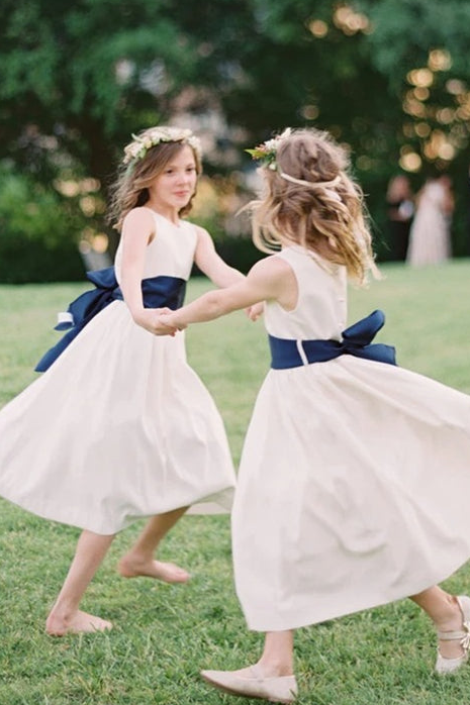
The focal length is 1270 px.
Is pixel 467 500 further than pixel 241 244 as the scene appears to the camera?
No

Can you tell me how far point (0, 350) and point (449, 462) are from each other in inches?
182

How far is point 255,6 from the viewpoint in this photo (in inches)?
884

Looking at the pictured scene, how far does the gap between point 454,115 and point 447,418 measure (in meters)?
23.3

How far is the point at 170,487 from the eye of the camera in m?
4.40

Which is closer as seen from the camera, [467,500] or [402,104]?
[467,500]

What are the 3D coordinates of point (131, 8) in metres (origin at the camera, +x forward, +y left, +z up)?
(21.45, 1.74, 5.80)

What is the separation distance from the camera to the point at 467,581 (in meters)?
4.99

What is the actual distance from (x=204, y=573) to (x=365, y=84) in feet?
69.9

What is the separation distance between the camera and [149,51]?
813 inches

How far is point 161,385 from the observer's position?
175 inches

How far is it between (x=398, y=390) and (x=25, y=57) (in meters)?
18.6

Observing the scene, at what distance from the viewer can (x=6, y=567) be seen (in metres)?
4.99

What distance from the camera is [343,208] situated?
3.83 metres

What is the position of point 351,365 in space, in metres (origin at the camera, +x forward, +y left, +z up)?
(3.85, -0.35, -0.04)

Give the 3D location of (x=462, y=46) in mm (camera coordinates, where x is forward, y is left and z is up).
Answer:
(20363, -3631, 4882)

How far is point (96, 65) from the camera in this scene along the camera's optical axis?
2096 centimetres

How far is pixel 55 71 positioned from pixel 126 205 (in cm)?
1765

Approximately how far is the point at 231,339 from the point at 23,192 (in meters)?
16.2

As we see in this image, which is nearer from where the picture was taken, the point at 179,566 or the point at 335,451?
the point at 335,451

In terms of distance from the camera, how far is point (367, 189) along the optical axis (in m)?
25.6

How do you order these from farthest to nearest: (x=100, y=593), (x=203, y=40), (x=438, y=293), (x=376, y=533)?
(x=203, y=40), (x=438, y=293), (x=100, y=593), (x=376, y=533)

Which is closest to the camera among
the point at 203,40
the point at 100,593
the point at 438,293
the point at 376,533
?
the point at 376,533
